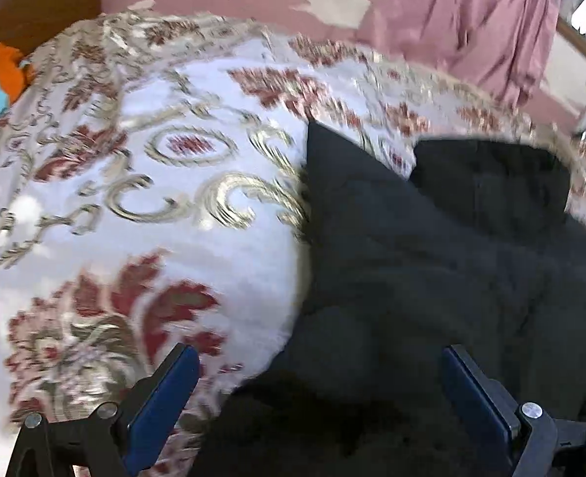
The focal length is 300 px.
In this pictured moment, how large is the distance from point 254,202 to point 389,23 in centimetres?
96.1

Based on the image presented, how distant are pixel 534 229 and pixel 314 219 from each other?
0.286 meters

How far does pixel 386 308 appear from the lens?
0.567ft

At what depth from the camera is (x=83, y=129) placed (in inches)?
13.04

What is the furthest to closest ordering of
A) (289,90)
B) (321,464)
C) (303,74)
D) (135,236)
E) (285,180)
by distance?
(303,74)
(289,90)
(285,180)
(135,236)
(321,464)

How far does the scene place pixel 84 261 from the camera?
0.522 ft

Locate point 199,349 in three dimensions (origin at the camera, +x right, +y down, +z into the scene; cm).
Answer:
(-4.9, 5.6, 14.5)

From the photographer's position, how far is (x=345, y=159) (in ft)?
0.843

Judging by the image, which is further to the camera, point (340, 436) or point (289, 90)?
point (289, 90)

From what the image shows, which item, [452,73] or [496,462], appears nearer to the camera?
[496,462]

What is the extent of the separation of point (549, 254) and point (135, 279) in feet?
1.337

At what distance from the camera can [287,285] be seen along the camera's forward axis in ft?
0.601

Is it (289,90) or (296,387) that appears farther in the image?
(289,90)

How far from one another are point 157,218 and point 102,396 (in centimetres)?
11.8

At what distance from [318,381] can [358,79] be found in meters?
0.618

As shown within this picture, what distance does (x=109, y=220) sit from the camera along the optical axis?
18.4cm

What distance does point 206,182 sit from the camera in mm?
222

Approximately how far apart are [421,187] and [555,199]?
198 mm

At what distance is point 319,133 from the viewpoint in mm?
279

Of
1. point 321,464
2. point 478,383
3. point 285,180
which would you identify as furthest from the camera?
point 285,180

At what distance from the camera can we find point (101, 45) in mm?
618

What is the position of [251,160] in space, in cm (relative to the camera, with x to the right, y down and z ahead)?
(-3.6, -6.7, 25.5)

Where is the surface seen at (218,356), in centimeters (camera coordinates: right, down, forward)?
(-4.0, 6.0, 14.6)
